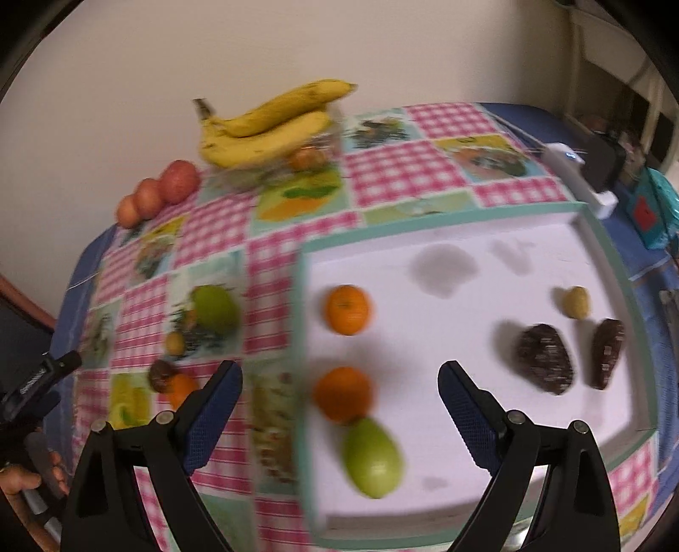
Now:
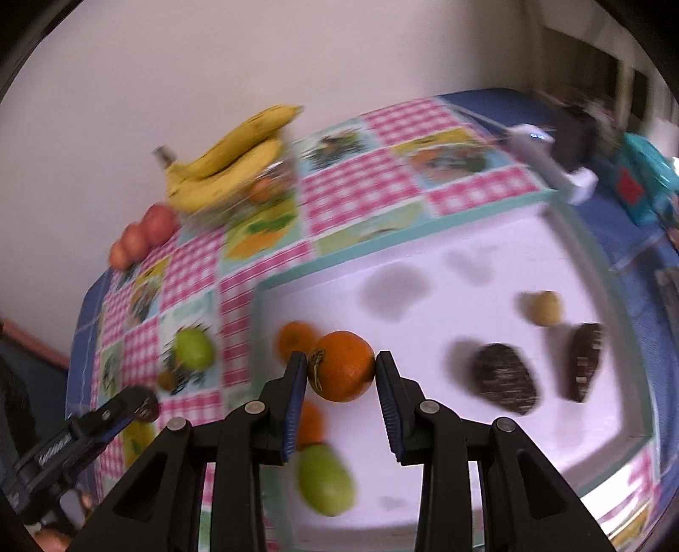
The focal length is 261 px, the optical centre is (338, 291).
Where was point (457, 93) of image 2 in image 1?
[494, 103]
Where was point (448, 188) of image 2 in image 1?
[491, 185]
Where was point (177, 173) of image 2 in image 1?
[215, 127]
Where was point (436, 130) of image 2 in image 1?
[477, 133]
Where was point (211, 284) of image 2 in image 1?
[238, 244]
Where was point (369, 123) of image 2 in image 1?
[412, 115]
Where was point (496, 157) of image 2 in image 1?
[532, 167]
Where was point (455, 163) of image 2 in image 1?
[497, 165]
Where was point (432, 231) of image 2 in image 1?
[482, 219]
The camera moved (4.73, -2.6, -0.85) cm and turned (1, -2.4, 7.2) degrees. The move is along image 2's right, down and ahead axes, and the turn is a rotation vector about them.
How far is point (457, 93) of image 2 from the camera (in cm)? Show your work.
In image 1: (494, 103)
Lens distortion: too large to triangulate
Depth ~ 32.9 cm
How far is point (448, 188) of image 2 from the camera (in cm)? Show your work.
In image 1: (491, 185)
Lens distortion: too large to triangulate
Depth ~ 22.7 cm
